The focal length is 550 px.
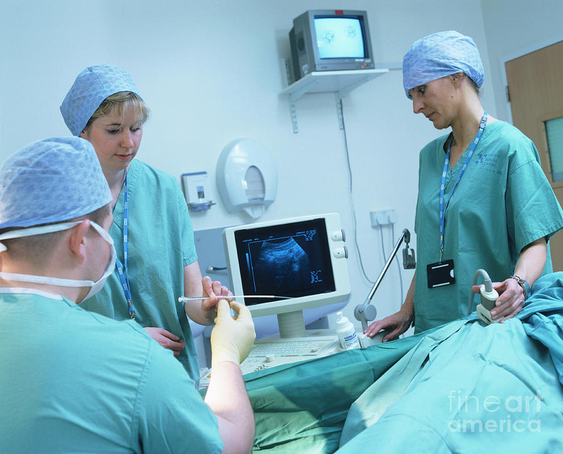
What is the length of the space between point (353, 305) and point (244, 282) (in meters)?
1.56

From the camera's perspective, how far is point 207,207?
291 centimetres

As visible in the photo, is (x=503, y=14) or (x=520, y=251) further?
(x=503, y=14)

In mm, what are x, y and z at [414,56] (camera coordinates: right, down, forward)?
(406, -521, 1678)

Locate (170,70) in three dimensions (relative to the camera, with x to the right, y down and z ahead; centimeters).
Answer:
(-58, -82, 288)

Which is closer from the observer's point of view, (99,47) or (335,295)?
(335,295)

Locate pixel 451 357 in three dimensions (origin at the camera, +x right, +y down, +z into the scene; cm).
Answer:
(36, 27, 116)

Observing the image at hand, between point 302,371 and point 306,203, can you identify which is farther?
point 306,203

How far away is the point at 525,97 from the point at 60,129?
2813 millimetres

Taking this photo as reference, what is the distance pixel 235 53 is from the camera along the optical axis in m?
3.04

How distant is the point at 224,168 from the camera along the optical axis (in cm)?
290

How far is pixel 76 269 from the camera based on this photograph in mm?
859

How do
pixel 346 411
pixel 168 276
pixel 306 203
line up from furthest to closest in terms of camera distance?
pixel 306 203, pixel 168 276, pixel 346 411

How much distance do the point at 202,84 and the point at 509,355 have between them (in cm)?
229

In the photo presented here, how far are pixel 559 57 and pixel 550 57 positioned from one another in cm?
6

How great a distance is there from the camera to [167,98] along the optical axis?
288 cm

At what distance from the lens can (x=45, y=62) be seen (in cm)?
261

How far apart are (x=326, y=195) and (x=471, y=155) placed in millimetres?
1651

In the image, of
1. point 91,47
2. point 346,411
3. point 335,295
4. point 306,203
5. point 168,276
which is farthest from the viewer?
point 306,203

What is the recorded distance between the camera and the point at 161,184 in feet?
5.16

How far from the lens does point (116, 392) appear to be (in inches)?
29.3

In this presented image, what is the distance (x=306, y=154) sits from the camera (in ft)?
10.6

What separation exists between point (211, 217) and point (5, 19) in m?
1.34
